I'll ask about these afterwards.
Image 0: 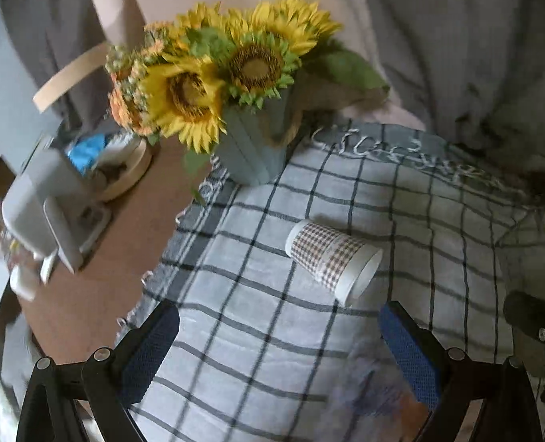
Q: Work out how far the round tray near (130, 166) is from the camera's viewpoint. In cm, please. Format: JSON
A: {"result_cm": 47.2}
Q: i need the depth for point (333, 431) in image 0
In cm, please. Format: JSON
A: {"result_cm": 17.7}
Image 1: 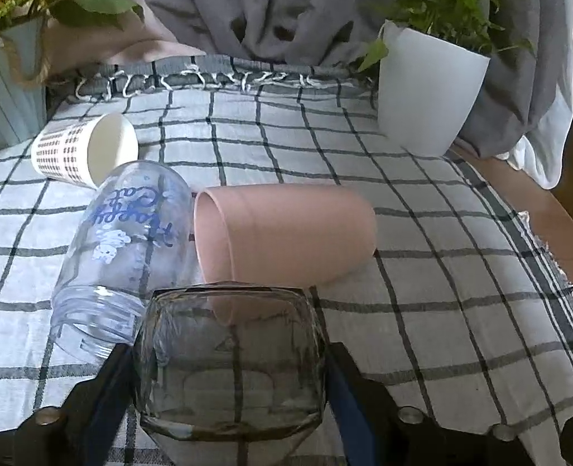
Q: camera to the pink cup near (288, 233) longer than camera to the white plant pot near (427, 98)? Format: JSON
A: {"result": false}
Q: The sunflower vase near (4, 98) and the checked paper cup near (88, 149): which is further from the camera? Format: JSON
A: {"result": "sunflower vase"}
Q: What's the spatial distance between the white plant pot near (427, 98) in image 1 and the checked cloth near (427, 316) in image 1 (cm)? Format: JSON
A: {"result_cm": 26.5}
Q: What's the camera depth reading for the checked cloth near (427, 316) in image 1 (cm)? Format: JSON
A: {"result_cm": 23.2}
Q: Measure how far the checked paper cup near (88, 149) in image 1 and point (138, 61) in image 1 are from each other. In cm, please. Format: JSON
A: {"result_cm": 32.8}
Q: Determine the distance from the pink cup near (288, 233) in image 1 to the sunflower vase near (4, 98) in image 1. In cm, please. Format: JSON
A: {"result_cm": 39.6}
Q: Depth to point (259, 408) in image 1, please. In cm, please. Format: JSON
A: {"result_cm": 9.2}
